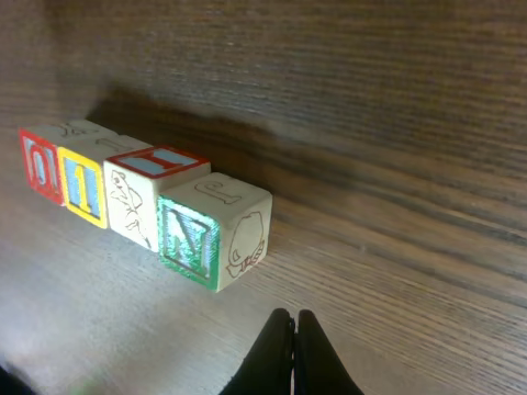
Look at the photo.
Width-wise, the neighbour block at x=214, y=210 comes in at 4.0 cm.
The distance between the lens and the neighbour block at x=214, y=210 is 11.7 cm.
